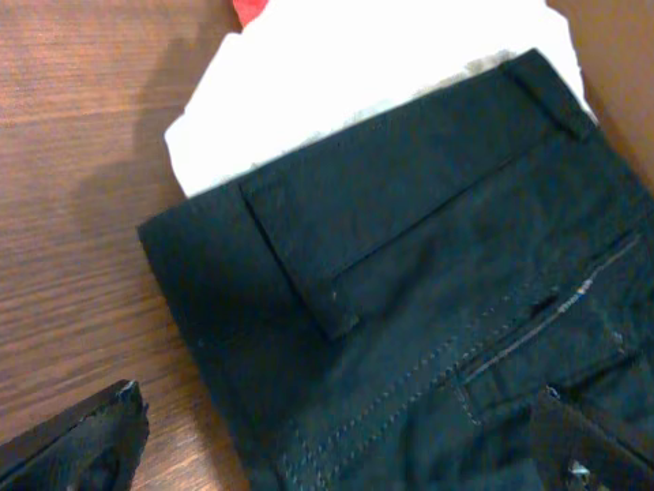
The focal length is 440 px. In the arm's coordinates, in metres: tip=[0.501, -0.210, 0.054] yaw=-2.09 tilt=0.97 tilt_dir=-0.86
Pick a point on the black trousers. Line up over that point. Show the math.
Black trousers: at (446, 265)
Going straight down, the gripper lands at: (278, 420)
Gap right in the picture ≈ 0.058 m
Gap up in the picture ≈ 0.056 m
Picture right, in the arm's axes = (cos(yaw), sin(yaw)) = (cos(-2.09), sin(-2.09)) = (-0.496, -0.868)
Picture up, in the arm's axes = (-sin(yaw), cos(yaw)) = (0.868, -0.496)
Move = gap right × picture right + gap up × picture up = 0.058 × (-0.496, -0.868) + 0.056 × (0.868, -0.496) = (0.020, -0.078) m
Goal = tip + move = (0.501, -0.210) + (0.020, -0.078) = (0.521, -0.288) m
Distance to move = √(0.020² + (-0.078)²) = 0.081 m
Lined up before moving (within 0.02 m)? 0.081 ≥ 0.02, so no
